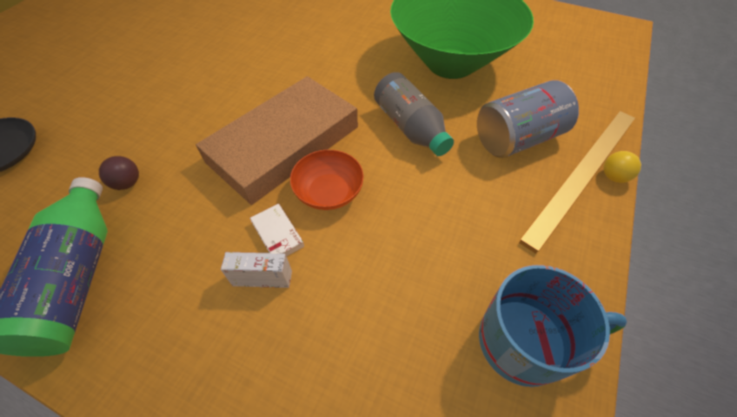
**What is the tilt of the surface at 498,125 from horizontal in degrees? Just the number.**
90

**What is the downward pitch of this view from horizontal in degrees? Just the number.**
55

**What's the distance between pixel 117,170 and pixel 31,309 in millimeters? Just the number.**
183

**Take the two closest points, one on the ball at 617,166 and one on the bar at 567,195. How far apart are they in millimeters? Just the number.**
4

